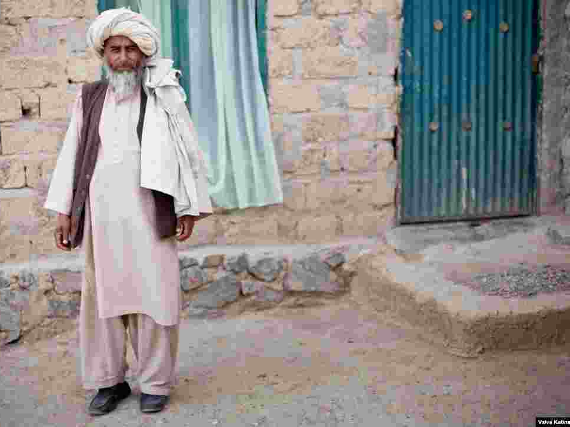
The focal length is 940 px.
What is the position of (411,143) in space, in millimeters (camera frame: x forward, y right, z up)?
(6424, 865, 483)

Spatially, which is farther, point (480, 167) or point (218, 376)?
point (480, 167)

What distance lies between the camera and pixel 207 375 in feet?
16.8

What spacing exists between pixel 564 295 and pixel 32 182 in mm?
3237

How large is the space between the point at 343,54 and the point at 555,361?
2372 mm

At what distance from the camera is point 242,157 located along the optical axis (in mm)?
6093

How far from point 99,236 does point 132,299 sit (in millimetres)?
332

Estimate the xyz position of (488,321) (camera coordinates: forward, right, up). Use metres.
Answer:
(5.03, 1.09, -0.58)

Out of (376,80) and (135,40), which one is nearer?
(135,40)

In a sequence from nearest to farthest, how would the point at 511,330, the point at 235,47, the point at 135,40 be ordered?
the point at 135,40
the point at 511,330
the point at 235,47

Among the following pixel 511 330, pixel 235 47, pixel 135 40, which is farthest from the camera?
pixel 235 47

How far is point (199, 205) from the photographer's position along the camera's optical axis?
175 inches

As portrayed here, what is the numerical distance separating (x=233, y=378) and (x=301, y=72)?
2.11m

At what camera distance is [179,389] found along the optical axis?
488 centimetres

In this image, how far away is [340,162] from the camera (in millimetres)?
6212

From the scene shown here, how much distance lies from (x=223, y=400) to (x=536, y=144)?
3189 mm

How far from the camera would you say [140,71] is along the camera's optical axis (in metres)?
4.44

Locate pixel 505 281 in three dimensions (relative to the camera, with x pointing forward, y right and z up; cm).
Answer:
(541, 127, -39)

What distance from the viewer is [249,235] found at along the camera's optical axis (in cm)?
619

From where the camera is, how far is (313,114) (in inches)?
241

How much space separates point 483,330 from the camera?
199 inches

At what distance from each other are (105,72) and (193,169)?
5.72ft

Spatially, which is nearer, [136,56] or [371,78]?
[136,56]
